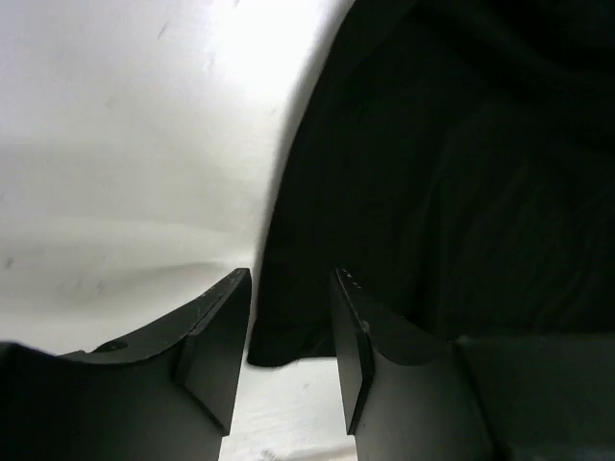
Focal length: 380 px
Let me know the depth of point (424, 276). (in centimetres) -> 21.4
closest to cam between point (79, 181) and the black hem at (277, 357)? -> point (79, 181)
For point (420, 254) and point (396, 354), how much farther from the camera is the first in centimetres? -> 14.4
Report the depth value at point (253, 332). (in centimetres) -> 18.4
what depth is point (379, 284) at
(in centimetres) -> 20.5
